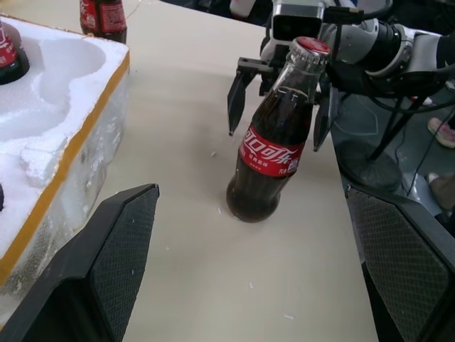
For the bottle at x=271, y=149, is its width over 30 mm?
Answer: Yes.
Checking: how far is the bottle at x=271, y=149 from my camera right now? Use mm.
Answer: 224
